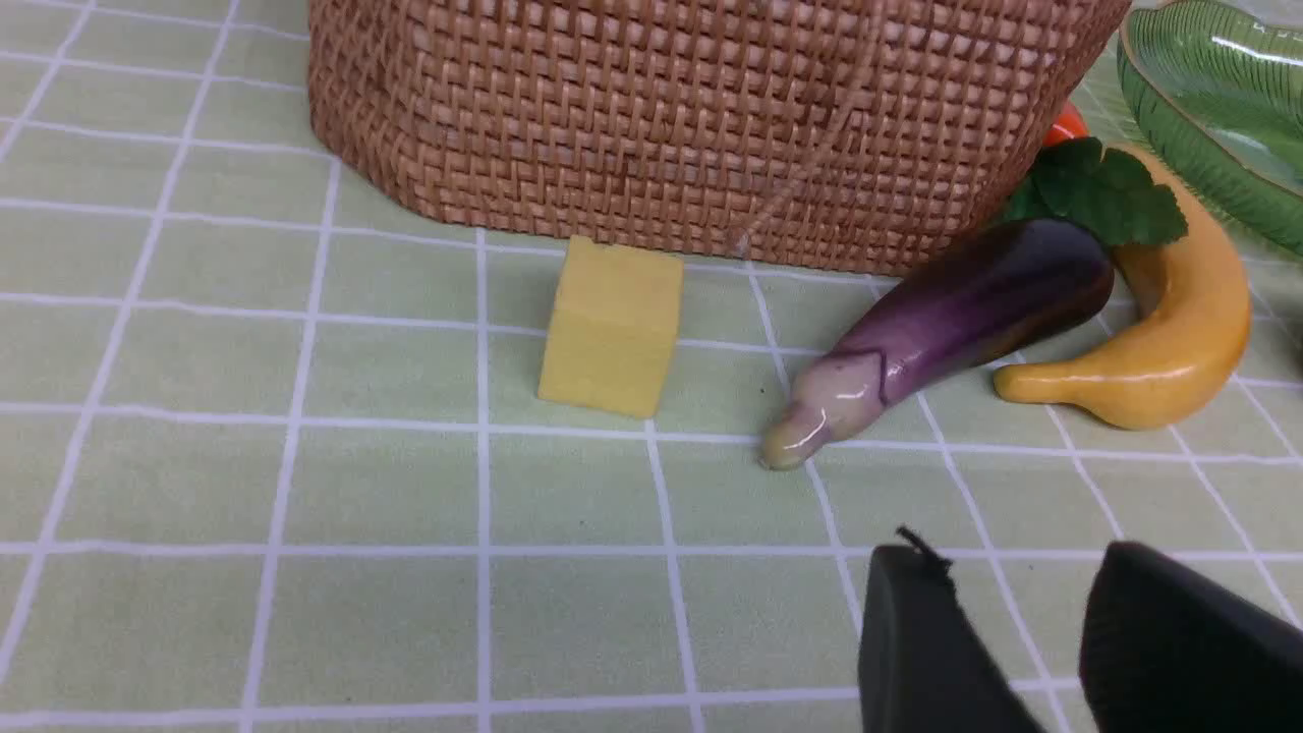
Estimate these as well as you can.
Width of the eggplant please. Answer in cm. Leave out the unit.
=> 3.4
